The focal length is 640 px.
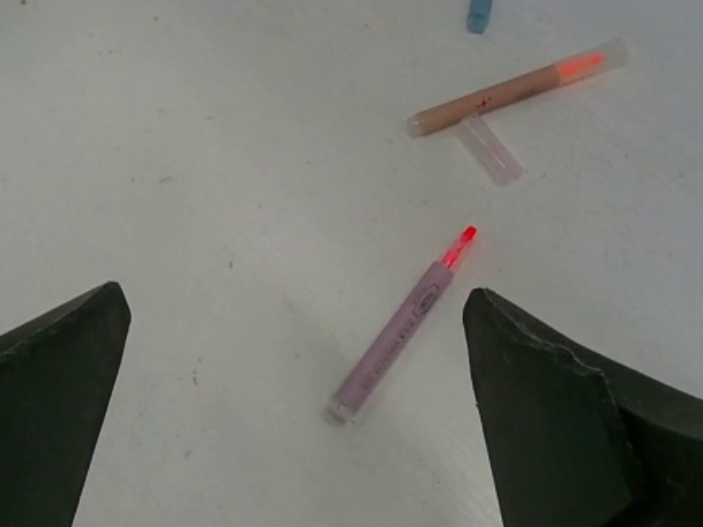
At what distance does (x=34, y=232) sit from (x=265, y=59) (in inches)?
6.36

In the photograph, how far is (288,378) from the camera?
0.28 metres

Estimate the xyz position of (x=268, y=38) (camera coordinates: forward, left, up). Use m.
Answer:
(0.372, 0.050, 0.135)

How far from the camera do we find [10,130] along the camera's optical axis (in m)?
0.37

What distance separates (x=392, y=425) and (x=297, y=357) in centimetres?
5.1

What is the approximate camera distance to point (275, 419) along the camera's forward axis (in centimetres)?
27.5

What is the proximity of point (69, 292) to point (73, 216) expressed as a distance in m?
0.04

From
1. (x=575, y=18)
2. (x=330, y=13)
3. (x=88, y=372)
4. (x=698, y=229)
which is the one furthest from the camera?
(x=330, y=13)

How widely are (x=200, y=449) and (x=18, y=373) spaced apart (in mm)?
188

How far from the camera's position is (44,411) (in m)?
0.11

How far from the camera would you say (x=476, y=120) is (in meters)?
0.33

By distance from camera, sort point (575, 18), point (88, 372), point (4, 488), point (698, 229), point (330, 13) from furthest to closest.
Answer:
point (330, 13) > point (575, 18) > point (698, 229) > point (88, 372) > point (4, 488)

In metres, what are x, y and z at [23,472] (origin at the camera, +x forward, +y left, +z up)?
(0.100, 0.052, -0.033)

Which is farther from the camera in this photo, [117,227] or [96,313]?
[117,227]

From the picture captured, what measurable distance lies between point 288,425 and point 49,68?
0.902ft

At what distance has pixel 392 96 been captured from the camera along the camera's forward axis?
342 millimetres

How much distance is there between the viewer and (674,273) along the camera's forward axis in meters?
0.28

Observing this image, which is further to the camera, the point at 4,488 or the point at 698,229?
the point at 698,229

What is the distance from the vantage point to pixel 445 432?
26.5 centimetres

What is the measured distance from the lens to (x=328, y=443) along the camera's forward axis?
0.27 m

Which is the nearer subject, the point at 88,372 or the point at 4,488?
the point at 4,488

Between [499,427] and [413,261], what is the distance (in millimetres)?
174

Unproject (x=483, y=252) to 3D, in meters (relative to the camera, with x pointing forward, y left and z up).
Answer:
(0.297, -0.060, 0.006)
